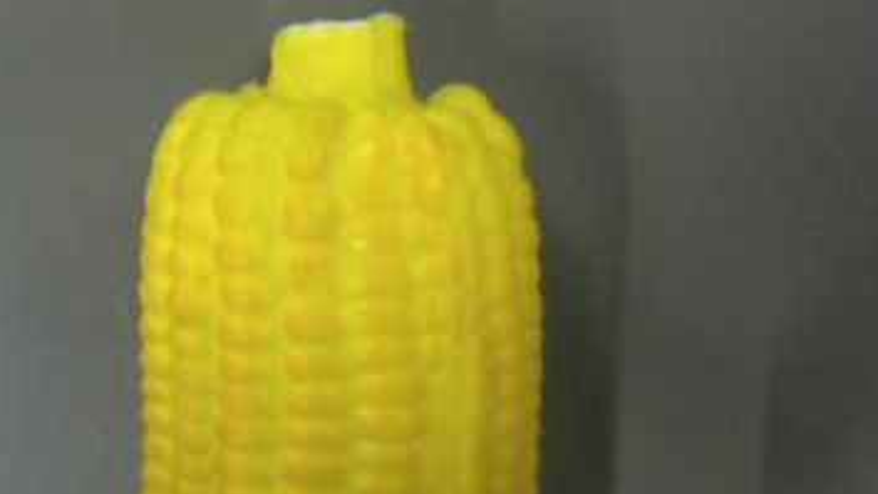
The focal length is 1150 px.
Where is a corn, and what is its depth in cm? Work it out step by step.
Position in the image: (343, 309)
Edge pixels: (145, 403), (536, 403)
Size in the image = 536 - 145 = 391 px
True size ≈ 4.8 cm
Depth = focal length * true size / size in the image = 1150 * 4.8 / 391 = 14.1 cm
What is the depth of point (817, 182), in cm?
17.1
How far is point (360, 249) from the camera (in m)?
0.129
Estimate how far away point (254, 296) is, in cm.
13.1
